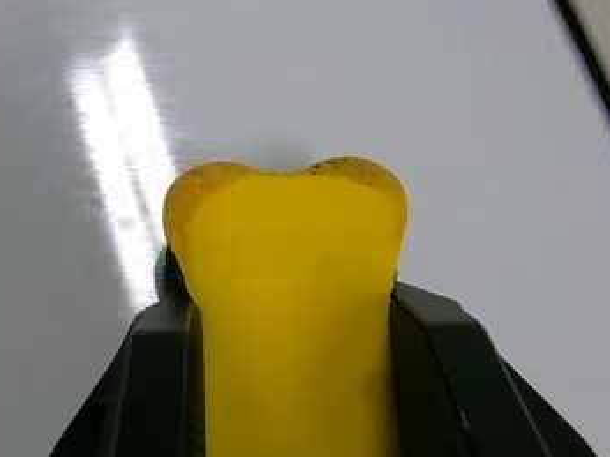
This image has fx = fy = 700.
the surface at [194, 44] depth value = 5in
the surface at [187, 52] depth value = 5in
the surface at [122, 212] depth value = 4in
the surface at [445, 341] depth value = 3in
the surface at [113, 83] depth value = 4in
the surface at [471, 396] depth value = 3in
